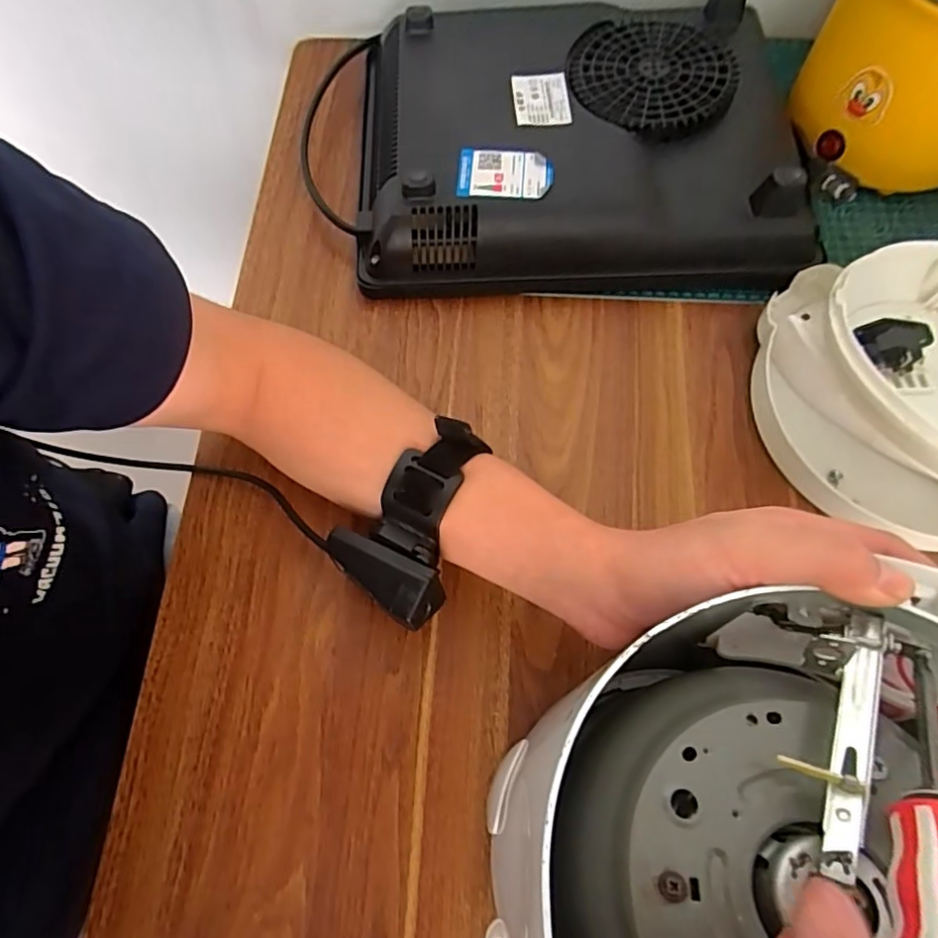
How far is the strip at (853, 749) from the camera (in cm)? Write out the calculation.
Edge pixels: (869, 614), (838, 882)
Real span ≈ 9.9 cm
Span in pixels = √((869 − 838)² + (882 − 614)²) = 270 px
Focal length ≈ 570 px
Distance from the camera = focal length × real span / span in pixels = 570 × 9.9 / 270 = 20.9 cm
